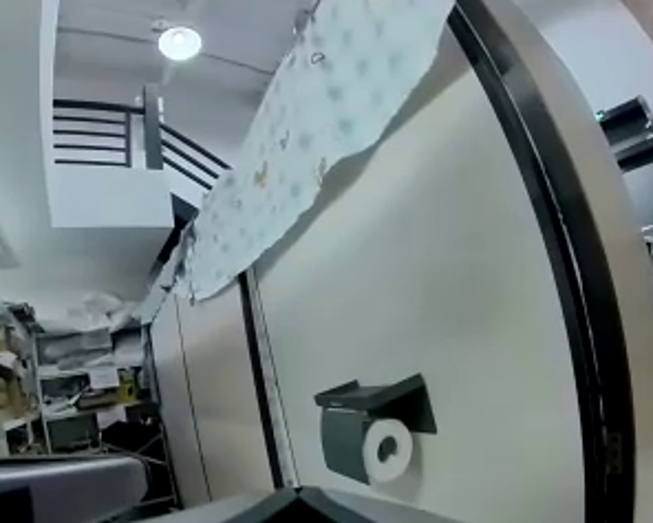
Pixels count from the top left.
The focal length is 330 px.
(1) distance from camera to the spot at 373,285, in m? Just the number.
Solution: 0.567
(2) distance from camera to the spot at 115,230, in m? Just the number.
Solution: 2.565
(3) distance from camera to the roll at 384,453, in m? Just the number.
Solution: 0.425
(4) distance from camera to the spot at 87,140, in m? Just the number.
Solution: 2.797
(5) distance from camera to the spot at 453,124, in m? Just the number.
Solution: 0.417
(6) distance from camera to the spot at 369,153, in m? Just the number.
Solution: 0.564
